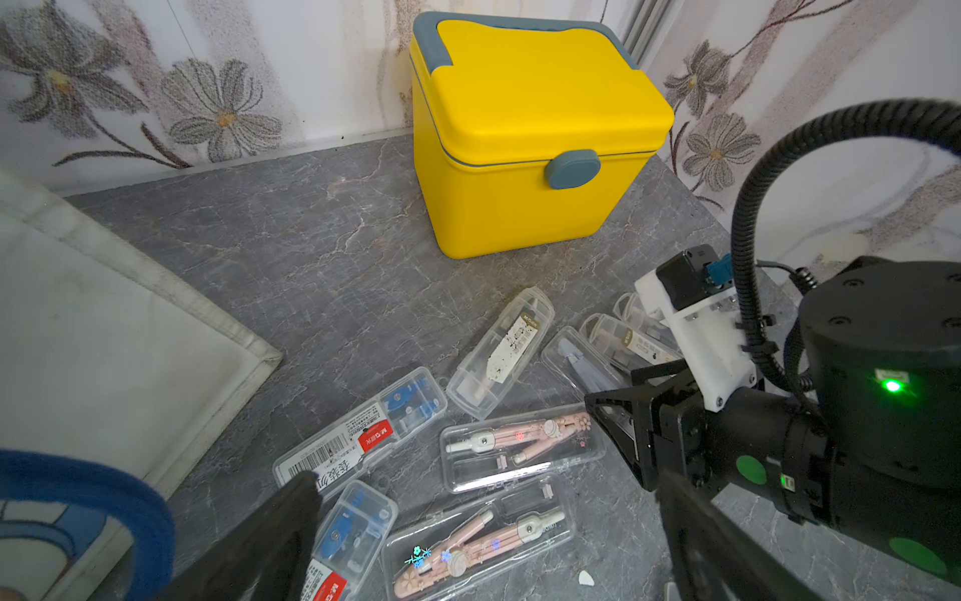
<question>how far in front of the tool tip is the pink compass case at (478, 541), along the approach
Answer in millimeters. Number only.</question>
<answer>78</answer>
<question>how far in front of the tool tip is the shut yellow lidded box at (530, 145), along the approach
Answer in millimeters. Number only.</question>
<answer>208</answer>
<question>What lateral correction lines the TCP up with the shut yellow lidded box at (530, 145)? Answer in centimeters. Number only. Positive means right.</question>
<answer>3.1</answer>
